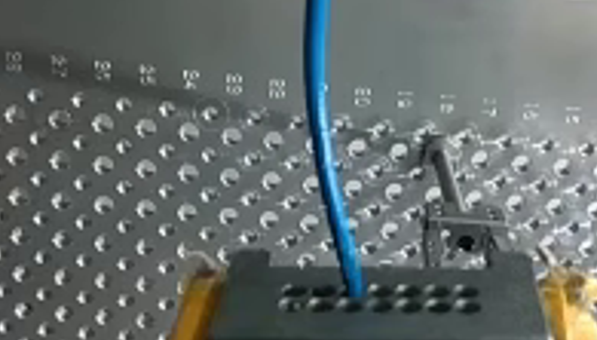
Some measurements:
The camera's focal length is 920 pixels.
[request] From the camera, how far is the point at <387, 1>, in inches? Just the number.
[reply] 17.5
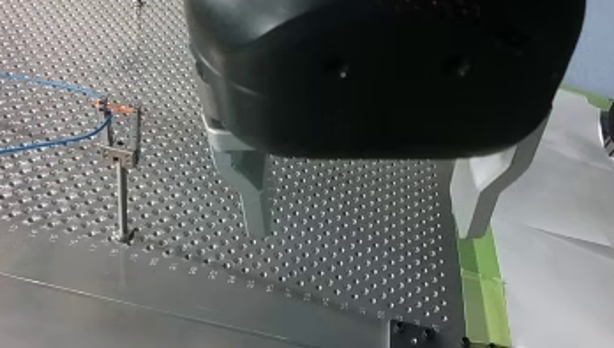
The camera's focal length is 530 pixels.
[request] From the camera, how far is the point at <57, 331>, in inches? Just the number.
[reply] 18.6
